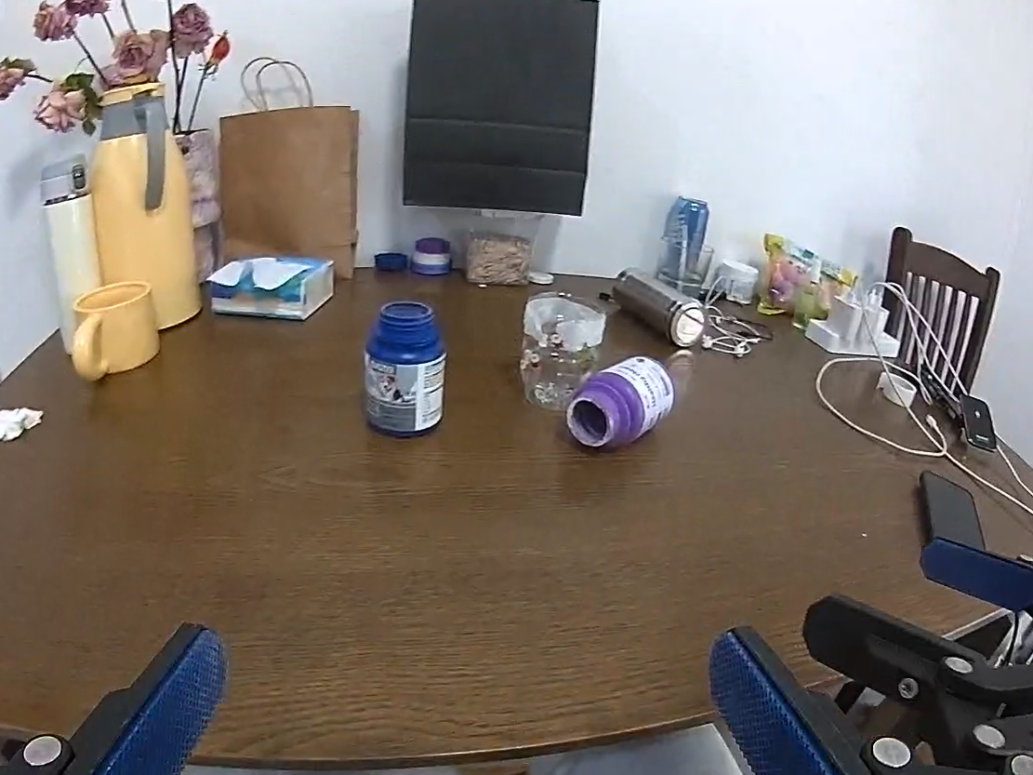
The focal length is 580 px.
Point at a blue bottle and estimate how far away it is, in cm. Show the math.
Pixel: (404, 347)
Edges: (403, 436), (406, 301)
Apparent size = sqrt((406 - 403)^2 + (436 - 301)^2) = 135 px
Physical size ≈ 10.5 cm
Distance = focal length * physical size / apparent size = 580 * 10.5 / 135 = 45.1 cm
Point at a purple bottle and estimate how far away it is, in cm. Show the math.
Pixel: (621, 402)
Edges: (603, 370), (637, 438)
Apparent size = sqrt((637 - 603)^2 + (438 - 370)^2) = 76 px
Physical size ≈ 6.1 cm
Distance = focal length * physical size / apparent size = 580 * 6.1 / 76 = 46.6 cm
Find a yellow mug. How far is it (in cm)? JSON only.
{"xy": [115, 334], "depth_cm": 50.5}
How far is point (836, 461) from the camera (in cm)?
49.4
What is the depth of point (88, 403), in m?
0.472
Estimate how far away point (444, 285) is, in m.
0.808
